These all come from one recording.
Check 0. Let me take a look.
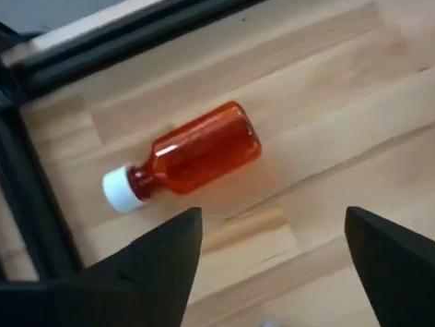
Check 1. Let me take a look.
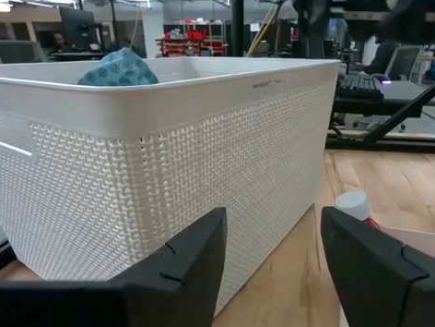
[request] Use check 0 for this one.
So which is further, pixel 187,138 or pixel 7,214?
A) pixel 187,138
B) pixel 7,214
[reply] B)
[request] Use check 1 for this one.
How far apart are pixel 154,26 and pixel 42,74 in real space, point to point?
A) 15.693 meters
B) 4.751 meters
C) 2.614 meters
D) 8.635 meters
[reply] B)
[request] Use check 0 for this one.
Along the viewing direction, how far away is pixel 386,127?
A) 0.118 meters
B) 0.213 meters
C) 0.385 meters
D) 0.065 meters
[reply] B)
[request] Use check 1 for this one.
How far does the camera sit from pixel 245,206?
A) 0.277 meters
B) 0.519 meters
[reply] A)
